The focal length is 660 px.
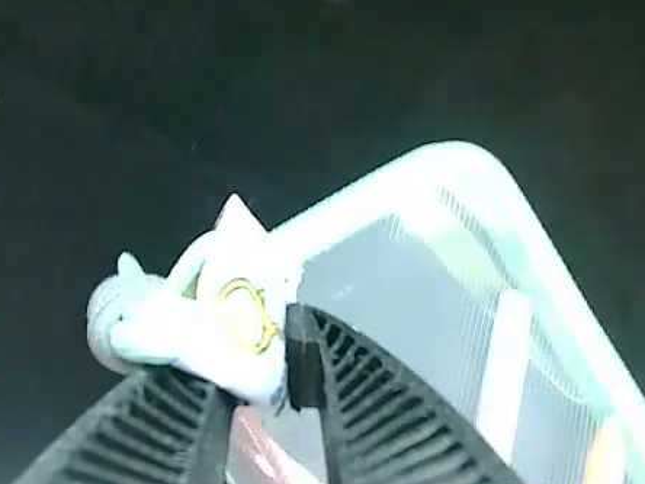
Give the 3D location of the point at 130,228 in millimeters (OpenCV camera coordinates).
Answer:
(-91, -6, 310)

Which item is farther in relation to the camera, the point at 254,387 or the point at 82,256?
the point at 82,256

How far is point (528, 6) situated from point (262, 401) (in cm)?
25.8

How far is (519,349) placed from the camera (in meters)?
0.273

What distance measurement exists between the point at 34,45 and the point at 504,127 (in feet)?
0.801

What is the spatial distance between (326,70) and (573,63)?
11.1cm

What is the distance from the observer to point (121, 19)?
337mm

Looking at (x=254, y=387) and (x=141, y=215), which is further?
(x=141, y=215)

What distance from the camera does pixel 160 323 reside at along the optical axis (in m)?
0.104

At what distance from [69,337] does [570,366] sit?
0.217 meters

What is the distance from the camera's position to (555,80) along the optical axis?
0.968ft

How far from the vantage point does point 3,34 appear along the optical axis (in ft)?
1.136

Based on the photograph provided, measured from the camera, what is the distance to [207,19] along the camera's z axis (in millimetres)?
330

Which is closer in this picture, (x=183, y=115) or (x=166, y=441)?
(x=166, y=441)

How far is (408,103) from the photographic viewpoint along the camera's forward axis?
0.994ft

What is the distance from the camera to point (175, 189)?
1.020 feet

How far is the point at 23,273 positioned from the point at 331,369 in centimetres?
25.2

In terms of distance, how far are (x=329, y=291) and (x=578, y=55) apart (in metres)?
0.154

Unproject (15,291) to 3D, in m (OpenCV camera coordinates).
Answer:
(-0.146, 0.023, 0.312)

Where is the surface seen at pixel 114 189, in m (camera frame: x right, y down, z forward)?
(-0.101, -0.025, 0.316)

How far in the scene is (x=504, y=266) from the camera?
280 mm
